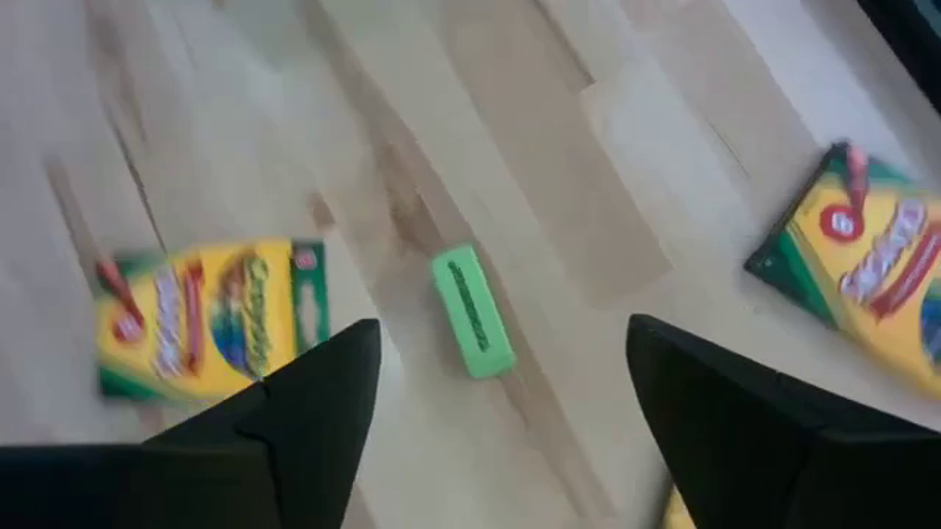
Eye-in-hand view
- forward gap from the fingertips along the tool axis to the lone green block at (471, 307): 100 millimeters
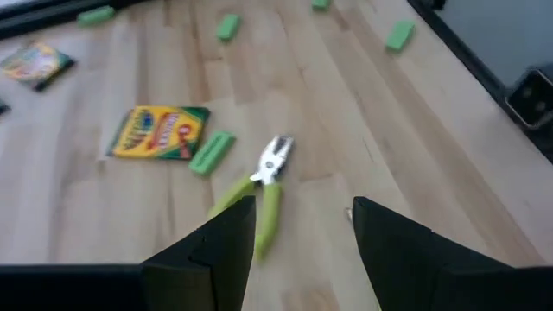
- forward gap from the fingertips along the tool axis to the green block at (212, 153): 188 millimeters
